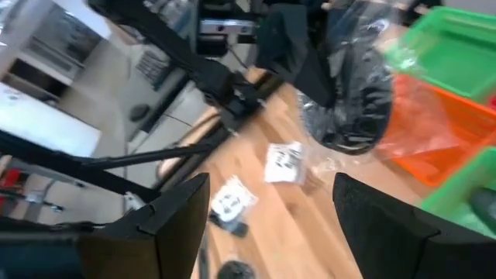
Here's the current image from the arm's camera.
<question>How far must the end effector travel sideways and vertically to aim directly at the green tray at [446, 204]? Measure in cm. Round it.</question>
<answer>right: 23 / down: 12</answer>
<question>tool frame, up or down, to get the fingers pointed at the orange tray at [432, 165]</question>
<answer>down</answer>
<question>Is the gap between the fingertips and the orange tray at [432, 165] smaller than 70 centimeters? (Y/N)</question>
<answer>Y.</answer>
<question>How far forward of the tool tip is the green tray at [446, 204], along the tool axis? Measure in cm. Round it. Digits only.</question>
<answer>16</answer>
